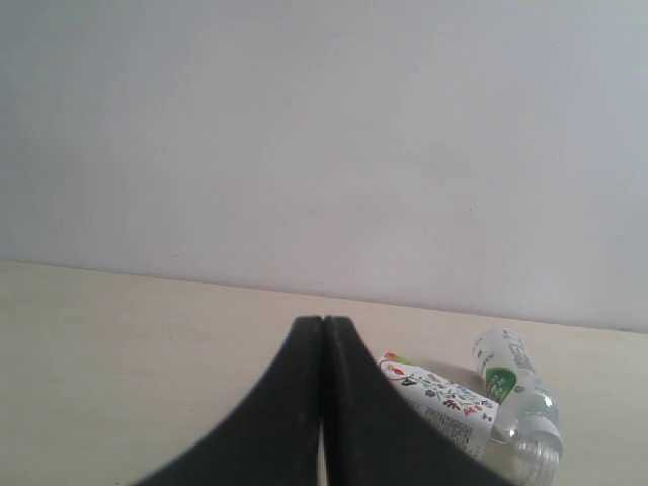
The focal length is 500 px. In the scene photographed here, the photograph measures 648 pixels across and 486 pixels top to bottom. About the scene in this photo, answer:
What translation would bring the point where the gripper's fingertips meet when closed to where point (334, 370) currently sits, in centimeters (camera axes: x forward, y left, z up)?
(-2.8, -0.1, 0.4)

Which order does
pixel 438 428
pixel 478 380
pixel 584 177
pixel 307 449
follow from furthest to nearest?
pixel 584 177 → pixel 478 380 → pixel 438 428 → pixel 307 449

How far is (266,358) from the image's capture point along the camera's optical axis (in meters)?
0.550

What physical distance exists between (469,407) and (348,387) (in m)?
0.392

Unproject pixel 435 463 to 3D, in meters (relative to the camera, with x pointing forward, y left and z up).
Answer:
(0.063, -0.014, -0.030)

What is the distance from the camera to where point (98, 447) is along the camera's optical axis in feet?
1.275

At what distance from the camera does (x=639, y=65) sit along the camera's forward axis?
26.97 inches

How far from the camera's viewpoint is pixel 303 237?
0.704m

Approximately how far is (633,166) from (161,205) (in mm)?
674

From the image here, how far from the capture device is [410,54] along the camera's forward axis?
63.8 centimetres

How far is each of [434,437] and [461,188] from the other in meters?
0.670

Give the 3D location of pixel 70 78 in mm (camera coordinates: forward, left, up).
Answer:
(596, 298, 168)

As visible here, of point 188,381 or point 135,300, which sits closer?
point 188,381

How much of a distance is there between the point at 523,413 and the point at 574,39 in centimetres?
48.7

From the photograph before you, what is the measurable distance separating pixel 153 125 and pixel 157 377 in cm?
31.1

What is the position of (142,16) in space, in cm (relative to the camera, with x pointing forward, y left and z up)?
(58.4, 20.9, 23.7)

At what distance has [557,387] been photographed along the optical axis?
2.048 feet

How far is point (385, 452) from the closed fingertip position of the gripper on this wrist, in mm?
54

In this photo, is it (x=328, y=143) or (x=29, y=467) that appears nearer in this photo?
(x=29, y=467)

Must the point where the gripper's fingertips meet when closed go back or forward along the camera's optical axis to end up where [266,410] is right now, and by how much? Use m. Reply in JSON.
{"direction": "back", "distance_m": 0.043}

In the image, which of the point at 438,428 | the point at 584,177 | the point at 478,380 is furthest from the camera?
the point at 584,177

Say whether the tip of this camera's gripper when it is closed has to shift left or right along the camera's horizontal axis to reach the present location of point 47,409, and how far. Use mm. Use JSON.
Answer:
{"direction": "left", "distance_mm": 228}

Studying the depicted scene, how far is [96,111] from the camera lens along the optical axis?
61.3 centimetres

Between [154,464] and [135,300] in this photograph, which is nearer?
[154,464]

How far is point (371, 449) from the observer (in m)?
0.066

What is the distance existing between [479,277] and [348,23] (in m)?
0.418

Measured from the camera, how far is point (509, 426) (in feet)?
1.386
